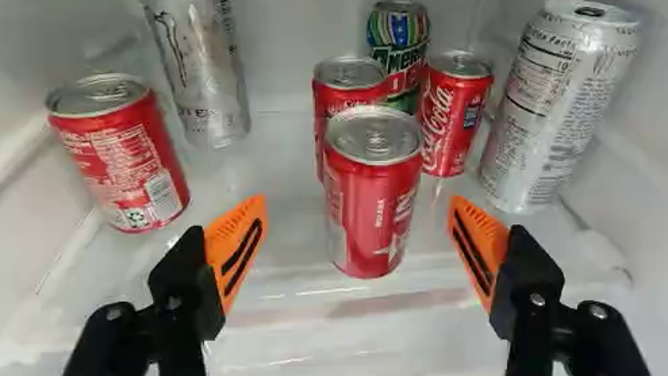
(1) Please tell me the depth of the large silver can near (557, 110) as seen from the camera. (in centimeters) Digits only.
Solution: 20.7
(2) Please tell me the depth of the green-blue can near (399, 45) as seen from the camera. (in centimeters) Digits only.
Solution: 32.3
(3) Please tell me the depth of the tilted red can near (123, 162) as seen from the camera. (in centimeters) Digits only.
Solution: 20.1
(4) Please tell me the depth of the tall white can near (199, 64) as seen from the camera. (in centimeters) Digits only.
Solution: 26.5
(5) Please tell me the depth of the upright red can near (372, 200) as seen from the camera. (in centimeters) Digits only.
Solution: 17.2
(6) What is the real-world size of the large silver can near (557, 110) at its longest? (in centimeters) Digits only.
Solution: 16.1
